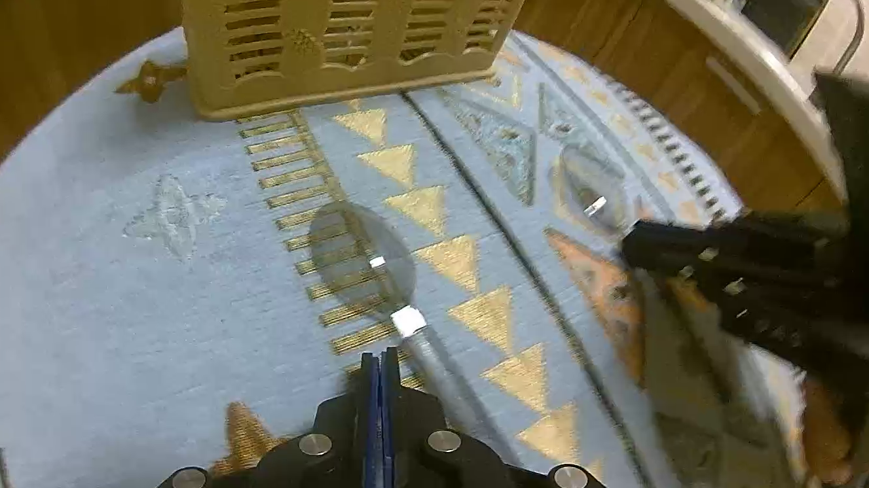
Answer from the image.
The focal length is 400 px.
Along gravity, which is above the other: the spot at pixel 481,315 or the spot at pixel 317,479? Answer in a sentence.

It's the spot at pixel 317,479.

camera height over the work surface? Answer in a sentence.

It's 132 mm up.

